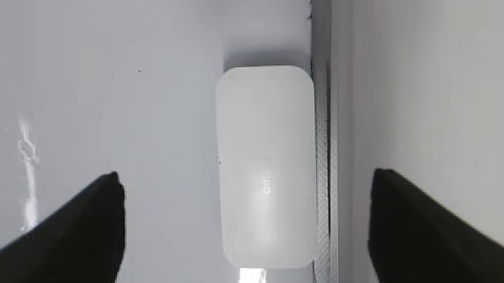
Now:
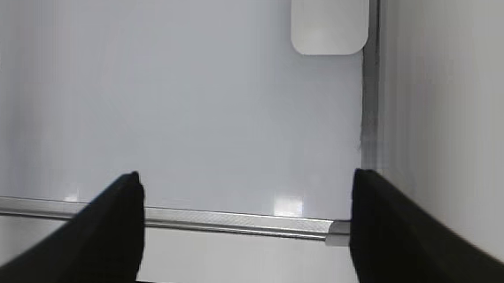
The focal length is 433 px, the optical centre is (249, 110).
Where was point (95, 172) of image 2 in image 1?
out of view
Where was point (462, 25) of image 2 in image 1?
hidden
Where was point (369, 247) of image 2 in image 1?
on the gripper
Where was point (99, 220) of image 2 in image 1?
on the gripper
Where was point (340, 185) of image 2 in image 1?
out of view
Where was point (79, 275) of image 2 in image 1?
on the gripper
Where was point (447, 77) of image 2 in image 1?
hidden
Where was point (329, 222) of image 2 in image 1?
out of view
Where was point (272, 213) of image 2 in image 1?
out of view
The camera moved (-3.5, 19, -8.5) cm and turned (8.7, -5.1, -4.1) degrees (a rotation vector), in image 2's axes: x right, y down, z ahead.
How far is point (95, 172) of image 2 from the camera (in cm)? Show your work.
Match in image 1: out of view, so can't triangulate
Depth ≈ 41.3 cm
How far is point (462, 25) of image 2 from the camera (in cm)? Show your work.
Match in image 1: hidden, so can't triangulate
Depth ≈ 36.4 cm
